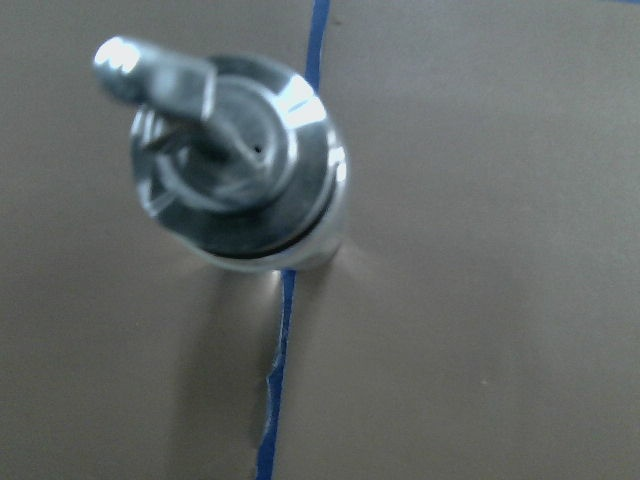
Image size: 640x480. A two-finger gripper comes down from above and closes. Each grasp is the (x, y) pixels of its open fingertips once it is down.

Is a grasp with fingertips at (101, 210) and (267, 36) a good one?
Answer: Yes

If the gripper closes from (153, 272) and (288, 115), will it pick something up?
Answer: No

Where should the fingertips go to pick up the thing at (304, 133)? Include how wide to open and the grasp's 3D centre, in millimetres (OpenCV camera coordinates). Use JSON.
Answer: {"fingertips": [[153, 222], [282, 61]], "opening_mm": 58, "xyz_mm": [-29, -27, 129]}

